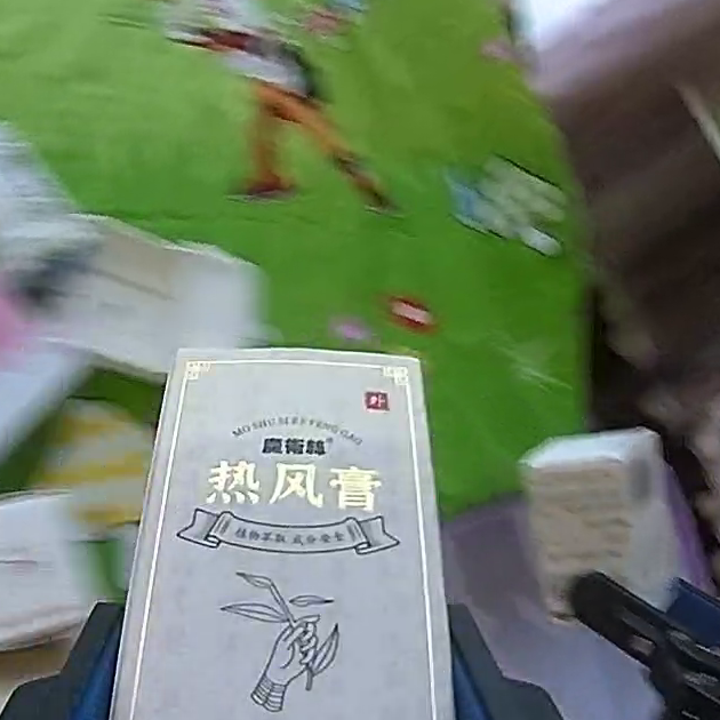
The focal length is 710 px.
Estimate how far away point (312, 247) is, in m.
0.364
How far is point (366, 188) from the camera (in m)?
0.411
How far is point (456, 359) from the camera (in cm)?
39.3
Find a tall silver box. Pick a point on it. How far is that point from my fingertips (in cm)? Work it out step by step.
Where the fingertips would meet: at (275, 620), depth ≈ 13.1 cm
Tall silver box: at (286, 700), depth ≈ 9.8 cm
Ahead = object depth − fingertip depth = 9.8 − 13.1 = -3.3 cm
Right of the fingertips ≈ 0.2 cm
Down from the fingertips ≈ 0.4 cm
Straight-line distance = √(ahead² + right² + down²) = √((-3.3)² + 0.2² + 0.4²) = 3.3 cm
